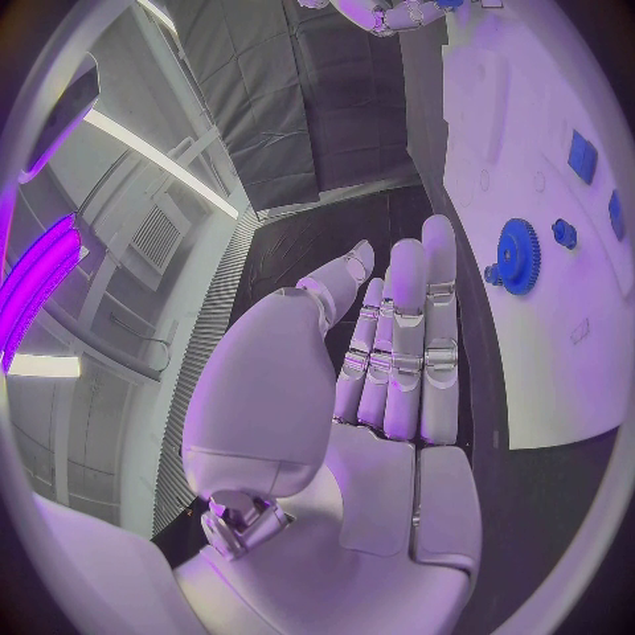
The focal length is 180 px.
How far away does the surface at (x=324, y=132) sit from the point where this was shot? Around 90.9 cm.
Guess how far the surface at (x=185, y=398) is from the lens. Around 122.7 cm.
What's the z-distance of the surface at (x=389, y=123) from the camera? Around 80.0 cm.
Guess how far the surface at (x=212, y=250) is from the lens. Around 180.3 cm.
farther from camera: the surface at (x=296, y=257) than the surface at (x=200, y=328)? No.
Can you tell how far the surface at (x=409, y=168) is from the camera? Around 100.7 cm.
